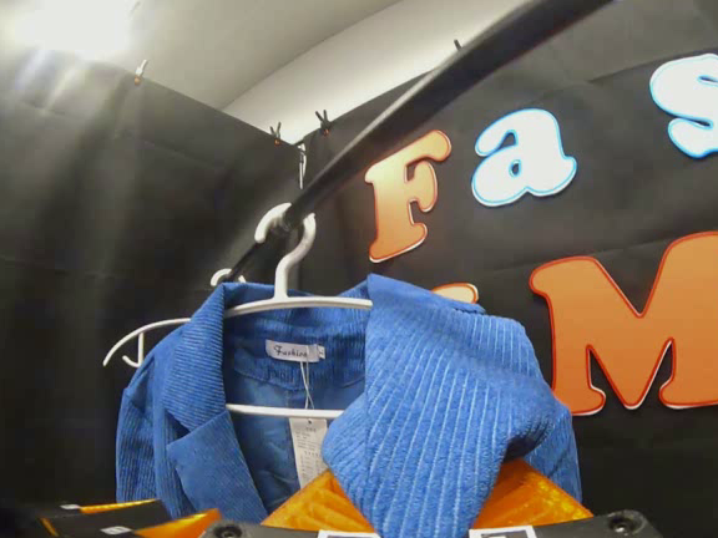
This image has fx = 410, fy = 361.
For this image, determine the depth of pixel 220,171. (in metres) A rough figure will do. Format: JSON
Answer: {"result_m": 1.25}
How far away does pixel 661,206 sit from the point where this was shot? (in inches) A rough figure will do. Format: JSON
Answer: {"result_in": 21}
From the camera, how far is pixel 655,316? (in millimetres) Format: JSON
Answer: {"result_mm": 506}
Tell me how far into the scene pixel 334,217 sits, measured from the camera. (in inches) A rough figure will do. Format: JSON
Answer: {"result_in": 50}
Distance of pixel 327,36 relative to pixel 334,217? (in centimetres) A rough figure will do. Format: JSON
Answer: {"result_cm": 190}
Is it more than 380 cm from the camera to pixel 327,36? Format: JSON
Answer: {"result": false}
